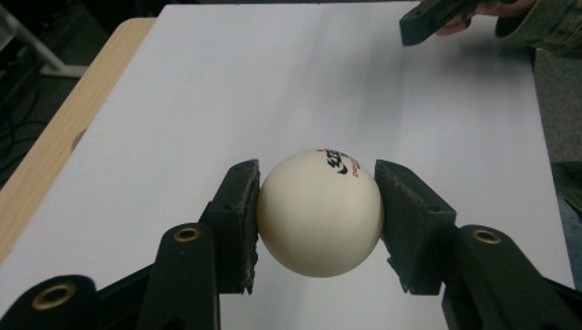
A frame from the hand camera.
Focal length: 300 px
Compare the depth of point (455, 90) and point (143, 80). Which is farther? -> point (143, 80)
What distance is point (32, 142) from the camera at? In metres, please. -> 1.380
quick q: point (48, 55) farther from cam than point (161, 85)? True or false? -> true
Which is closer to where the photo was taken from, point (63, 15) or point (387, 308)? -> point (387, 308)
